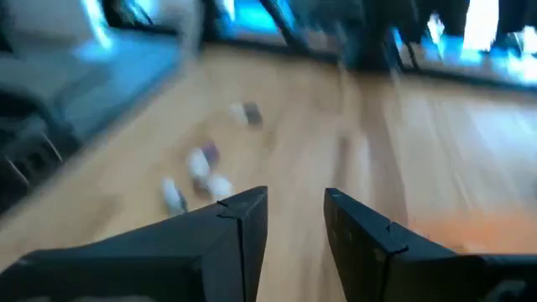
Q: From the wrist camera, does the lone bottle at (252, 115) show up left or right of the gripper?
A: Left.
Q: What's the along-axis gap between the gripper tips and the lone bottle at (252, 115)? No need to be exact. Don't use digits.
A: Thirty-three centimetres.
